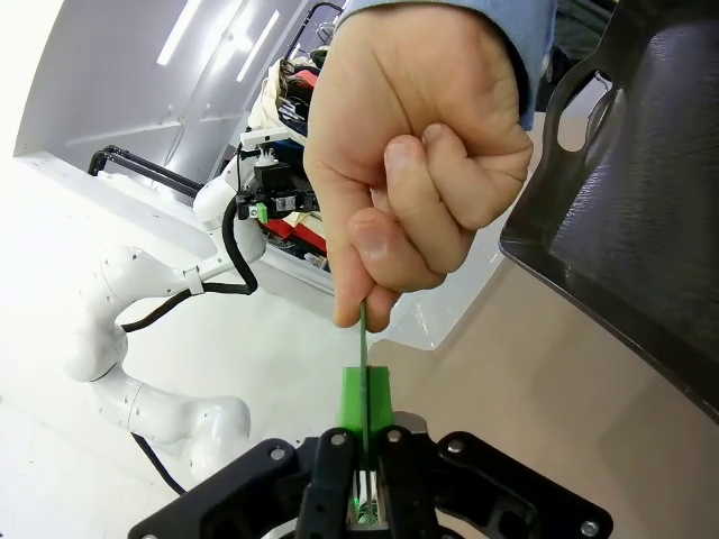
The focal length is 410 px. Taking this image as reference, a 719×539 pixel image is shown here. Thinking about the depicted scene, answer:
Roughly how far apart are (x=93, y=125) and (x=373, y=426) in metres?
2.864

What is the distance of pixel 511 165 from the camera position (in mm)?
153

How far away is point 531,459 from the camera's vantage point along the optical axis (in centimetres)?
31.9

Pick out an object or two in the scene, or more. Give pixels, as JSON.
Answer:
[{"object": "thin green rectangular circuit board", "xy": [364, 330]}]

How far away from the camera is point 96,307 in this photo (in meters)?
0.655

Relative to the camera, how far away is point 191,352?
1.876m

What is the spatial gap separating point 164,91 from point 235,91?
2.001 meters

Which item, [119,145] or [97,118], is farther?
[119,145]

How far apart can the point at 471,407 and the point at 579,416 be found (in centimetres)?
16.3

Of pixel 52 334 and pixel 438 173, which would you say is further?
pixel 52 334

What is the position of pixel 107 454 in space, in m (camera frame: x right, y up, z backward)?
(-1.718, -1.195, -2.203)

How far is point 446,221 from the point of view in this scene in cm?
15.9

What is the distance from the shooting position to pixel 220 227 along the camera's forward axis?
718mm

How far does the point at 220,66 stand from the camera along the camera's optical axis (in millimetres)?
3769

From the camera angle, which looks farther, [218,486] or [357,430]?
[357,430]

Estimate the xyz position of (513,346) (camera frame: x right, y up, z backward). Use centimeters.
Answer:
(17.0, -7.5, -42.4)

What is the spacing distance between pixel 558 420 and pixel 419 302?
26.5cm

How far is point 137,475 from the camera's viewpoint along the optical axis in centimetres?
228.4
